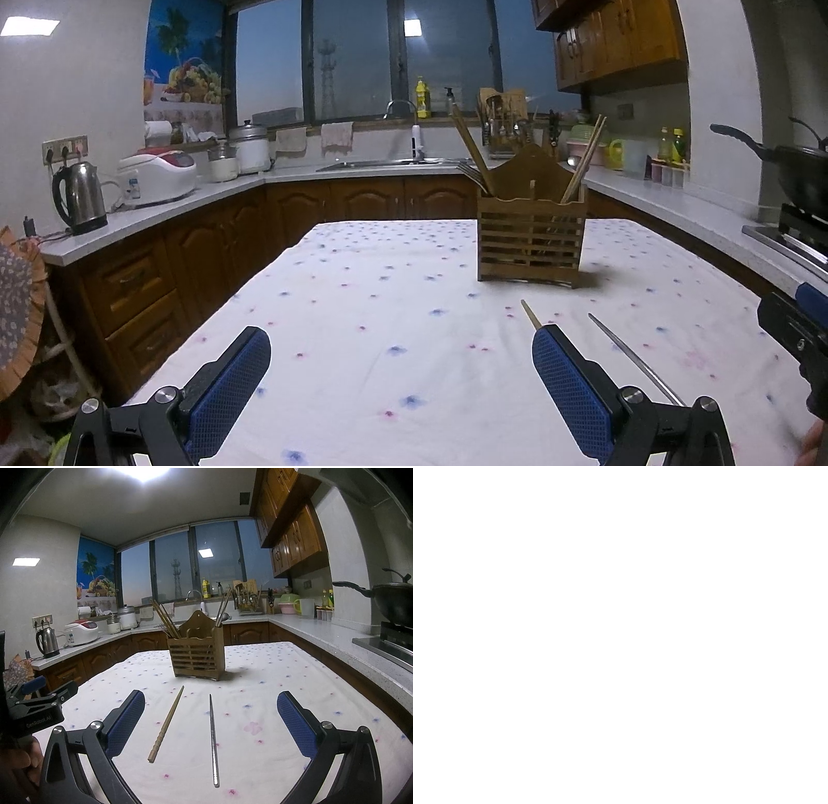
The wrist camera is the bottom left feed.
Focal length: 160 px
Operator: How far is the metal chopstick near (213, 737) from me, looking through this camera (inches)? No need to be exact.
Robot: 8 inches
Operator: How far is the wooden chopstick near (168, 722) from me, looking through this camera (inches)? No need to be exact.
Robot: 10 inches
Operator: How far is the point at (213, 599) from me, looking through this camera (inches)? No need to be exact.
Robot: 75 inches
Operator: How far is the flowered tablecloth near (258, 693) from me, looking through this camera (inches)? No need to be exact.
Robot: 13 inches
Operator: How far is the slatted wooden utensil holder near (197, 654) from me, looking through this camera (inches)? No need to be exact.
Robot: 16 inches
